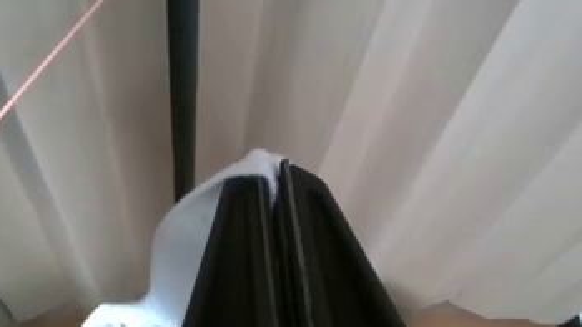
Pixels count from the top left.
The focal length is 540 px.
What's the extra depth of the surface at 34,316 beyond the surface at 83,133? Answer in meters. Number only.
0.463

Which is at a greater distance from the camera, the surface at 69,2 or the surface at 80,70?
surface at 80,70

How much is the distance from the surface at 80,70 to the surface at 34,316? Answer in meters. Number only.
0.816

